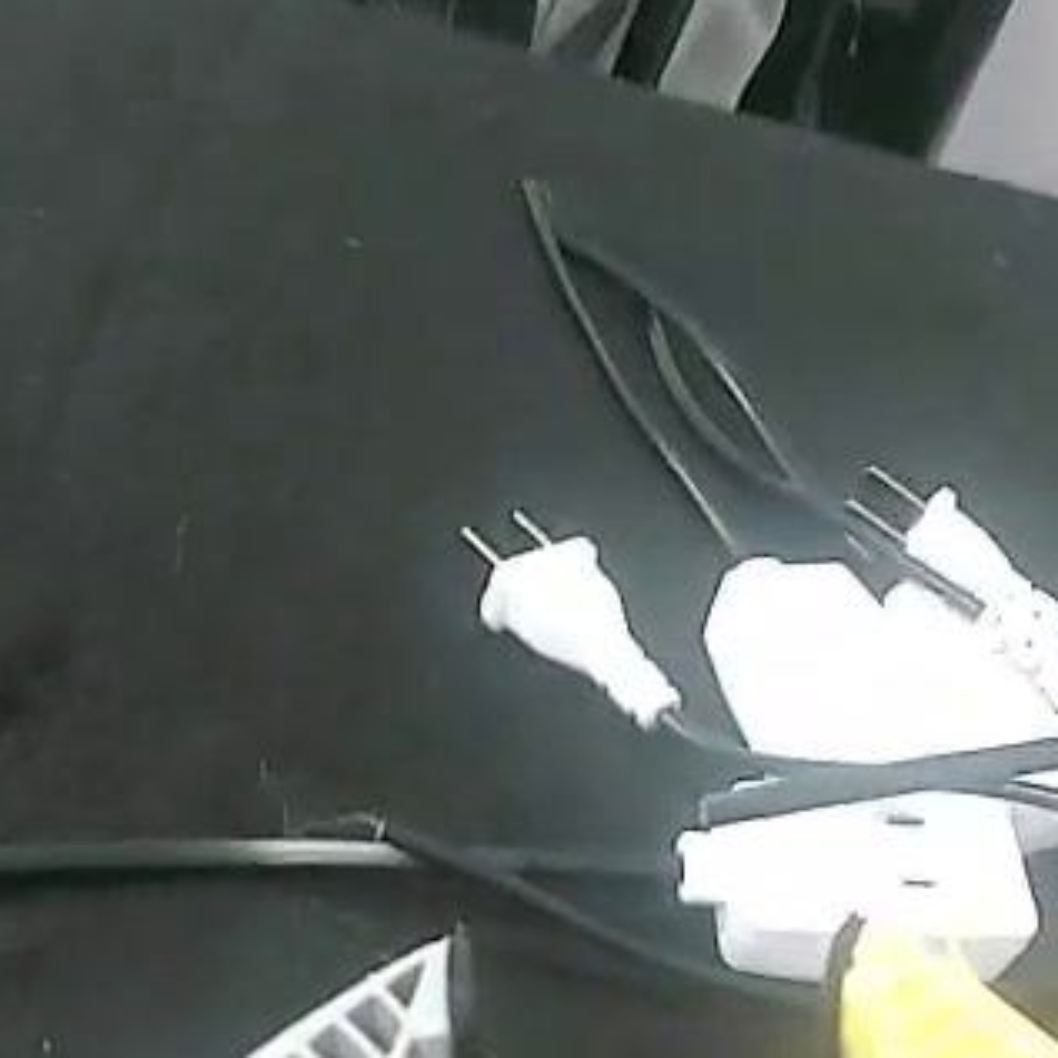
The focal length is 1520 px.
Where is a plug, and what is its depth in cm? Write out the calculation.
Location: (549, 592)
Endpoints: (544, 656), (600, 569)
Span in pixels = √((600 - 544)² + (656 - 569)²) = 103 px
Real span ≈ 1.9 cm
Depth = focal length · real span / span in pixels = 1520 · 1.9 / 103 = 28.0 cm
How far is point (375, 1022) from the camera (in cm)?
11.1
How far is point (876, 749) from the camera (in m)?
0.255
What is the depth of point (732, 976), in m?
0.239
